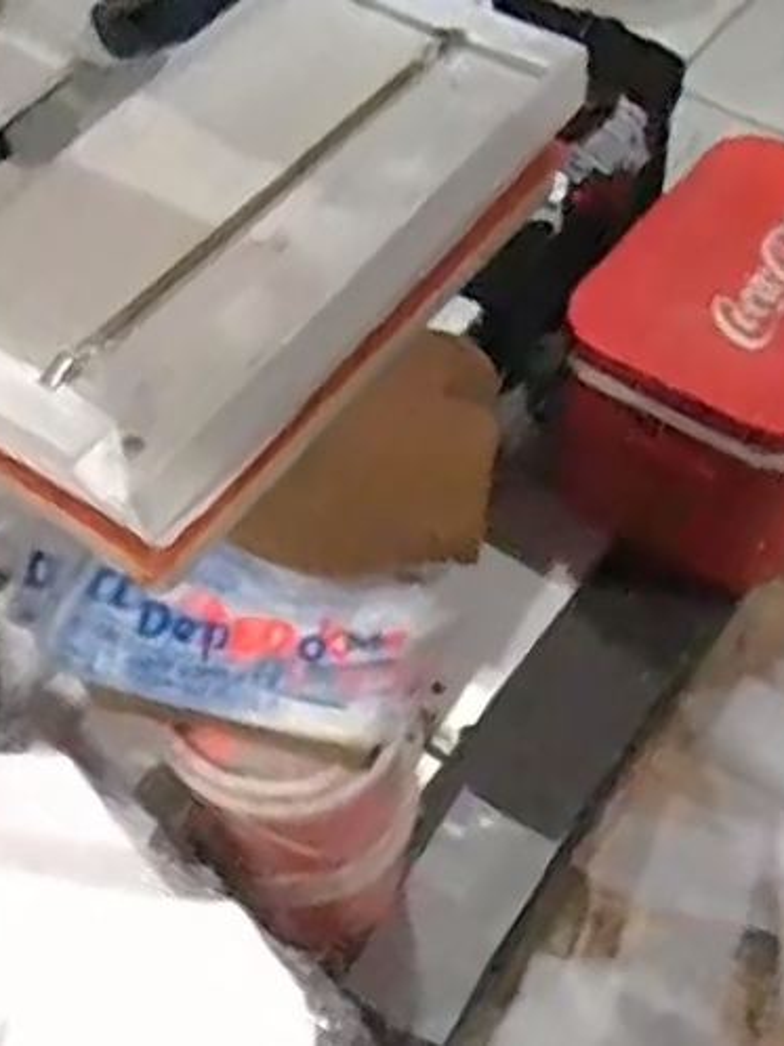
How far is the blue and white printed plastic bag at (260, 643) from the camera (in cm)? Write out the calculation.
Endpoints: (9, 603), (444, 649)
Actual span ≈ 35.6 cm
Span in pixels = √((444 − 9)² + (649 − 603)²) = 437 px
Focal length ≈ 1340 px
Depth = focal length × actual span ÷ span in pixels = 1340 × 35.6 ÷ 437 = 109.2 cm
